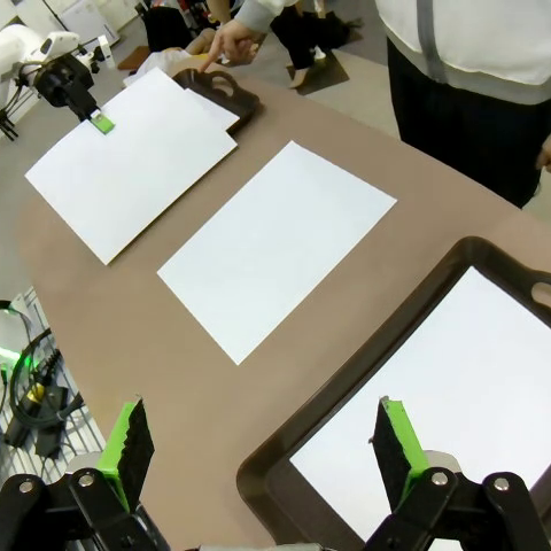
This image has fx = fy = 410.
**What is the true length of the sheet at pixel (279, 235), not its size in pixels?**
29.5 centimeters

**What's the camera's distance to the sheet at pixel (279, 235)?**
56.1 centimeters

